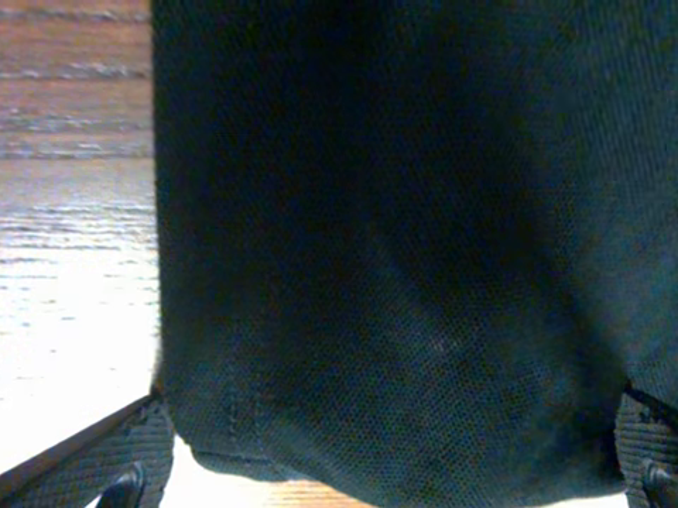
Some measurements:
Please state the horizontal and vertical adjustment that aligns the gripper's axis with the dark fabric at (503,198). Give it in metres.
0.019 metres right and 0.046 metres up, roughly.

